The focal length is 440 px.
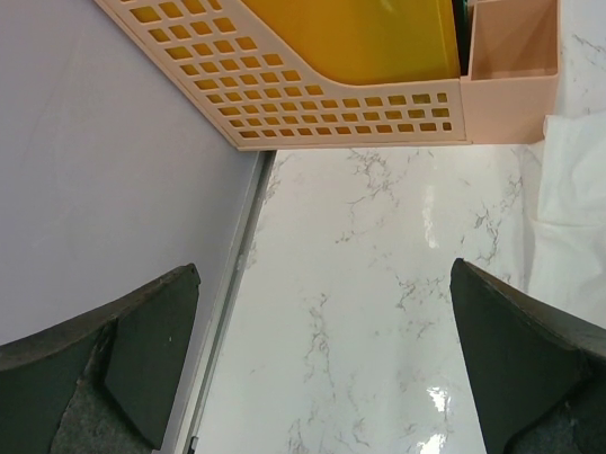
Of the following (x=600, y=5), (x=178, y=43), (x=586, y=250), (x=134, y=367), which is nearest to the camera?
(x=134, y=367)

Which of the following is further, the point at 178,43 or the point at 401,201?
the point at 401,201

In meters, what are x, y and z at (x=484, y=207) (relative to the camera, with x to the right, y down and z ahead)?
(0.158, -0.017, 0.373)

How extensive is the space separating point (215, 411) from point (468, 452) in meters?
0.21

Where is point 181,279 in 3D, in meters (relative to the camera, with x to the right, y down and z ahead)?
(-0.036, 0.016, 0.134)

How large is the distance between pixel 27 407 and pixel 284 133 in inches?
15.99

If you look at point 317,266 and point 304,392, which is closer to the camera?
point 304,392

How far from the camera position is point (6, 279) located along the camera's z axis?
0.965ft

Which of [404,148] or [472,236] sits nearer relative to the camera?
[472,236]

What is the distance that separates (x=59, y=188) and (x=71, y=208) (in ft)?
0.06

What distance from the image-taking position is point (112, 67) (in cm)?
35.4

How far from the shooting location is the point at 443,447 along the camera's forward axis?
1.049 feet

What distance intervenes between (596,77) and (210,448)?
1.566 ft

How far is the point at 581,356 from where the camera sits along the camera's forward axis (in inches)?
2.77

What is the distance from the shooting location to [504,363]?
10.2 cm

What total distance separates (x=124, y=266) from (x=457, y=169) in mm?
305

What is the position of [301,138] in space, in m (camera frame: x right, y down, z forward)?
(-0.001, -0.092, 0.456)

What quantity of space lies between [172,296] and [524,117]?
1.083ft

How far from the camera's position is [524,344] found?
0.300 feet

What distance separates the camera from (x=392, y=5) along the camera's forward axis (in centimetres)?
28.8

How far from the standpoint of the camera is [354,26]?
311 millimetres

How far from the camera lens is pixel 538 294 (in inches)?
13.06

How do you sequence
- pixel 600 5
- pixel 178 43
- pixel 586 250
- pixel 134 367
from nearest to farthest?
pixel 134 367 < pixel 586 250 < pixel 178 43 < pixel 600 5
